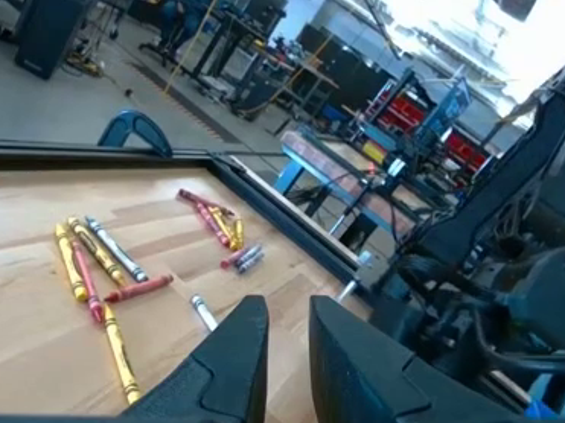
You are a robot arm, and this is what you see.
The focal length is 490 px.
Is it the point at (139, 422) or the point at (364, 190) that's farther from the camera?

The point at (364, 190)

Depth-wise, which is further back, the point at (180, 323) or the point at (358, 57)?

The point at (358, 57)

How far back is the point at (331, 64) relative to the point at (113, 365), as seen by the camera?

14.2 feet

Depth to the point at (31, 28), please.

10.4 feet

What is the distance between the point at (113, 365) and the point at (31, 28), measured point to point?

11.4 feet

